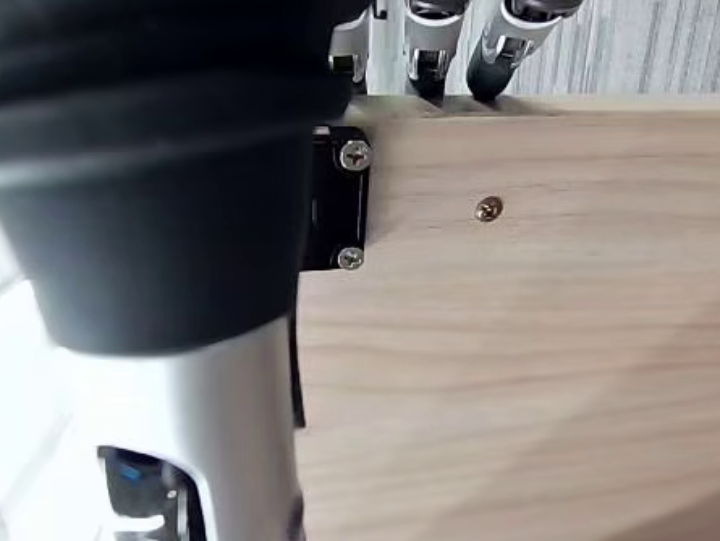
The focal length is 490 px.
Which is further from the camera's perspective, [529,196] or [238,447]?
[529,196]

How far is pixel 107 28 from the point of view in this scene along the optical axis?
0.050m

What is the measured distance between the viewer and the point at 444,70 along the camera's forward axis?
15.4cm

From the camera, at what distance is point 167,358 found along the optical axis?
0.064 m

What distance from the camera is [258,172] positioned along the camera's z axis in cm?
6.4

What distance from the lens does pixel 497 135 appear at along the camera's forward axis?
15.6cm

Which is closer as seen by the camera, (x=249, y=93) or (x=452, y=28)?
(x=249, y=93)

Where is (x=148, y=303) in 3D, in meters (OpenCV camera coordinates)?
(-0.027, 0.004, 0.060)

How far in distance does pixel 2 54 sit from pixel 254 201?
3.1 centimetres

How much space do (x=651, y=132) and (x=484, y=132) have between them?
0.061 metres

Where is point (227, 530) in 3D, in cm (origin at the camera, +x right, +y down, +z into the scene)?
(-2.3, 4.4, 8.3)

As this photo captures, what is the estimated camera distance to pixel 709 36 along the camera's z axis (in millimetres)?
816

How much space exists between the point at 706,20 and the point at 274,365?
1.053 metres

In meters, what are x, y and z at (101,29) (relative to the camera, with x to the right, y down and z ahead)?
(-0.027, -0.025, 0.050)

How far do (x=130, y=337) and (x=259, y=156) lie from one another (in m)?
0.029

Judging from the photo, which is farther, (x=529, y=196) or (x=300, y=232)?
(x=529, y=196)

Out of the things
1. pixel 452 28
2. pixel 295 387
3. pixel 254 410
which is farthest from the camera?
pixel 452 28

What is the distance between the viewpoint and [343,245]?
0.511ft

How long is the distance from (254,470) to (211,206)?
46 millimetres

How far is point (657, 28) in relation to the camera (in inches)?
35.09

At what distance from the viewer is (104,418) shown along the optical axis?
0.075 metres

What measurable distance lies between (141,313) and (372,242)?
10.2 cm

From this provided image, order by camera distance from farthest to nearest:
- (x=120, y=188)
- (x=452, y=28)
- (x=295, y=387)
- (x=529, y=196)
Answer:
(x=529, y=196) > (x=452, y=28) > (x=295, y=387) > (x=120, y=188)
